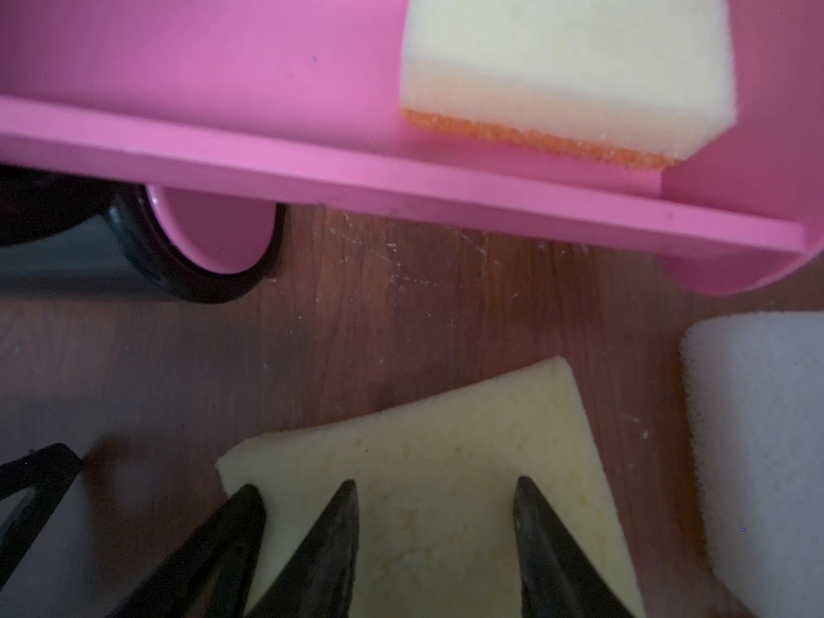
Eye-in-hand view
[INFO] sideways alignment to the white sponge at pixel (818, 395) (centimetres; use signs: + is right): +9.1
[INFO] vertical gripper jog to the white sponge at pixel (818, 395) in wrist frame (centimetres; use signs: + is up): +3.2
